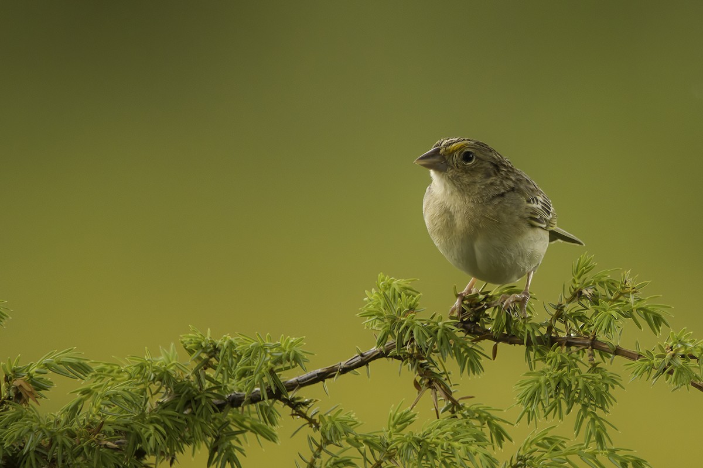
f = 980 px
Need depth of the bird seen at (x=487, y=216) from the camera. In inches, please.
about 15.0 in

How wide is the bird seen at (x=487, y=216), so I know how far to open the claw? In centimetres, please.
about 4.6 cm

